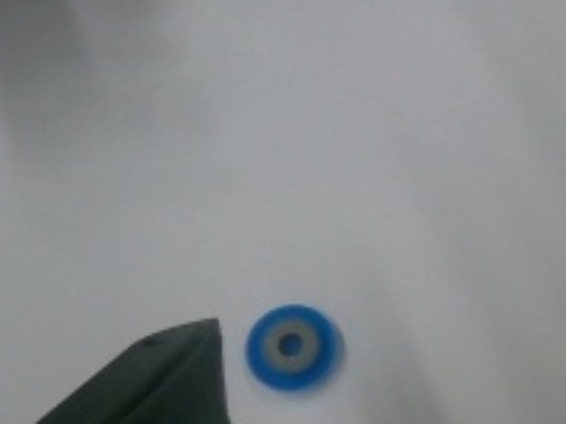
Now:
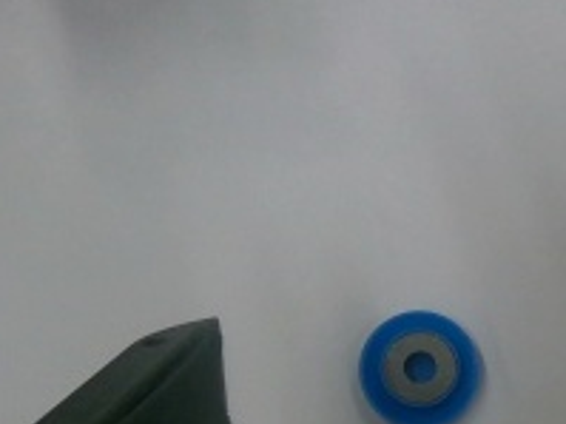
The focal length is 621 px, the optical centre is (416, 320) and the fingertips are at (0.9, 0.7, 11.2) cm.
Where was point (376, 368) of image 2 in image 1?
[258, 349]
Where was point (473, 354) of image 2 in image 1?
[332, 332]
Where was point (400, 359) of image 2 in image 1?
[276, 340]
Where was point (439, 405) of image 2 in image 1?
[305, 372]
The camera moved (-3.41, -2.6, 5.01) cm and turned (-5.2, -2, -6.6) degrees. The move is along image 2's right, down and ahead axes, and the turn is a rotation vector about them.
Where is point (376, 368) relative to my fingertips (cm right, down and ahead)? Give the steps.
In image 1: (258, 349)
Lens distortion: small
With the camera's turn undone = (258, 349) rotated by (5.2, 2, 6.6) degrees = (282, 276)
Disparity in x = 282 - 376 = -94 px
Pixels from centre = 282 - 416 = -134 px
Depth = (focal length · move right - pixels from centre · move ahead) / disparity = (621 · (-3.41) - (-134) · 5.01) / (-94) = (-2117.61 - (-671.34)) / (-94) = -1446.27 / (-94) = 15.4 cm
Right of the camera = (x - centre x) · depth / focal length = (376 - 416) · 15.4 / 621 = -1.0 cm
Down from the camera = (y - centre y) · depth / focal length = (368 - 320) · 15.4 / 621 = 1.2 cm
Offset = (right, down, depth) - fingertips = (-1.0, 1.2, 15.4) - (0.9, 0.7, 11.2) = (-1.9, 0.5, 4.2) cm
Between the fingers? no
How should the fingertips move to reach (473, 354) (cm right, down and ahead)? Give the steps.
In image 1: (332, 332)
Lens distortion: small
With the camera's turn undone = (332, 332) rotated by (5.2, 2, 6.6) degrees = (356, 267)
Disparity in x = 356 - 473 = -117 px
Pixels from centre = 356 - 416 = -60 px
Depth = (focal length · move right - pixels from centre · move ahead) / disparity = (621 · (-3.41) - (-60) · 5.01) / (-117) = (-2117.61 - (-300.6)) / (-117) = -1817.01 / (-117) = 15.5 cm
Right of the camera = (x - centre x) · depth / focal length = (473 - 416) · 15.5 / 621 = 1.4 cm
Down from the camera = (y - centre y) · depth / focal length = (354 - 320) · 15.5 / 621 = 0.8 cm
Offset = (right, down, depth) - fingertips = (1.4, 0.8, 15.5) - (0.9, 0.7, 11.2) = (0.5, 0.1, 4.3) cm
Between the fingers? no
